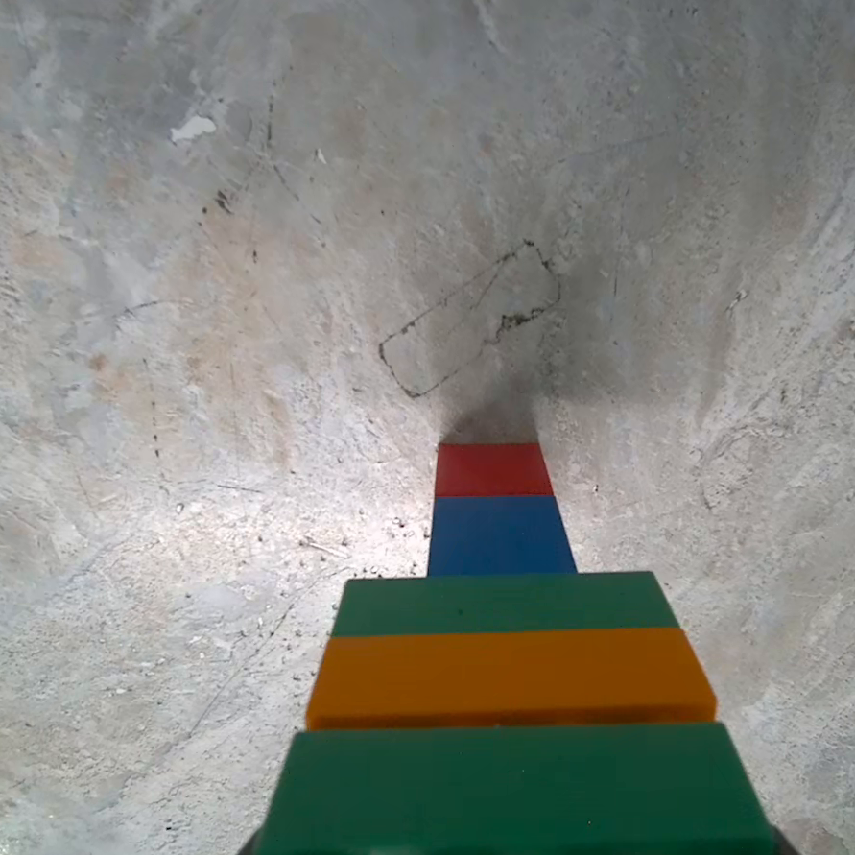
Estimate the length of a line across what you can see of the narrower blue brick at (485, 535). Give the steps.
True size ≈ 3.2 cm
Edge pixels: (431, 536), (566, 534)
Size in pixels = √((566 - 431)² + (536 - 534)²) = 135 px
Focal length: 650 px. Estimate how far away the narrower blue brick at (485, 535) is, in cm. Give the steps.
Depth = focal length × true size / size in pixels = 650 × 3.2 / 135 = 15.4 cm
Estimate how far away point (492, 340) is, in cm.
19.2
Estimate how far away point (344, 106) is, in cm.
16.7
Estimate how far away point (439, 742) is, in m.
0.089
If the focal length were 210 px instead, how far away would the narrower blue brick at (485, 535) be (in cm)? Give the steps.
Depth = focal length × true size / size in pixels = 210 × 3.2 / 135 = 5.0 cm
